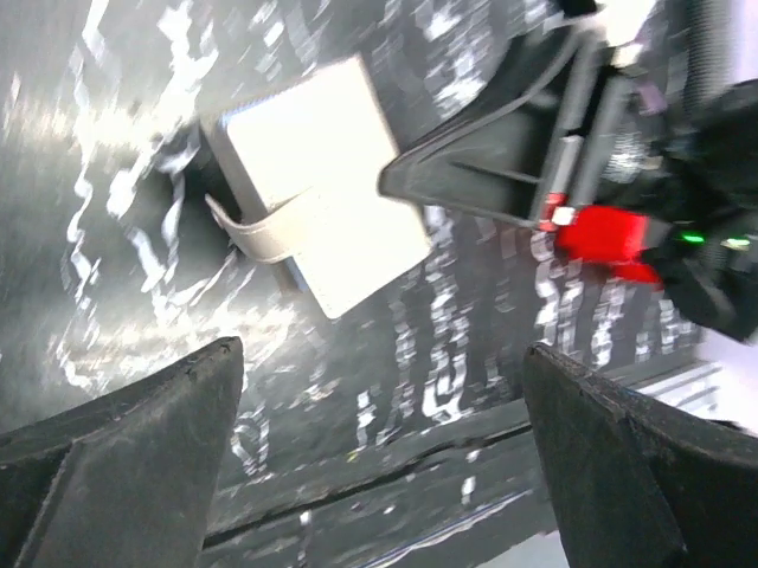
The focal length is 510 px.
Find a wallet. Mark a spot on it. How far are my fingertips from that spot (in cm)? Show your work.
Where the fingertips would meet: at (380, 350), depth: about 14.9 cm
Wallet: at (302, 142), depth: about 22.5 cm
Forward = object depth - fingertip depth = 22.5 - 14.9 = 7.6 cm
Right of the fingertips: about -3.6 cm
Down from the fingertips: about -8.2 cm
Total distance = sqrt(forward^2 + right^2 + down^2) = sqrt(7.6^2 + (-3.6)^2 + (-8.2)^2) = 11.7 cm
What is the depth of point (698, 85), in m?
0.588
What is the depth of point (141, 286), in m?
0.279
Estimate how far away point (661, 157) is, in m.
0.278
